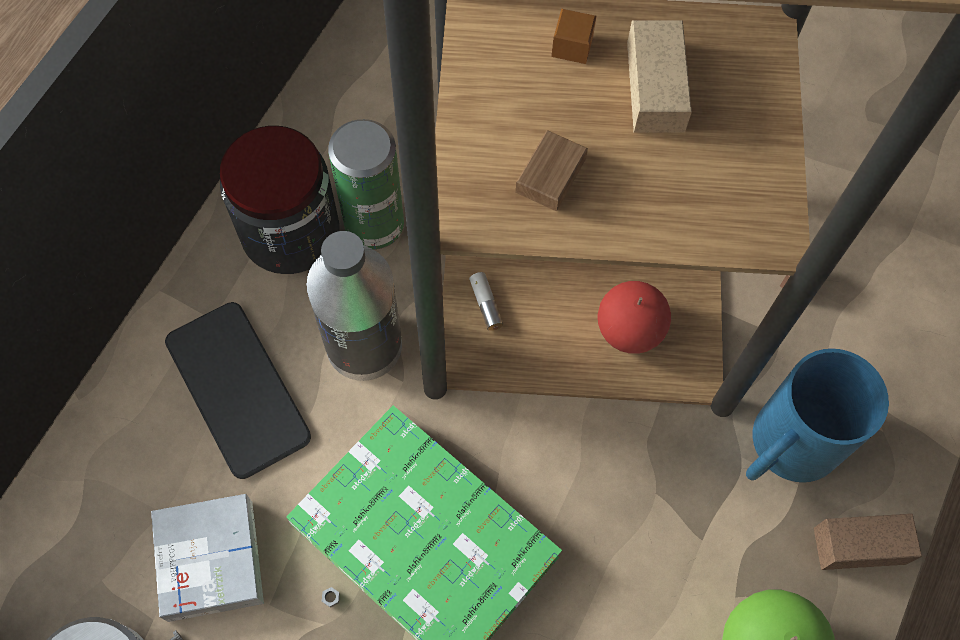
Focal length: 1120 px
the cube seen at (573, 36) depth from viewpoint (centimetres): 73.4
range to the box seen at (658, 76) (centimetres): 72.1
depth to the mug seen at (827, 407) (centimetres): 93.0
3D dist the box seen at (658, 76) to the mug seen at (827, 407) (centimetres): 35.5
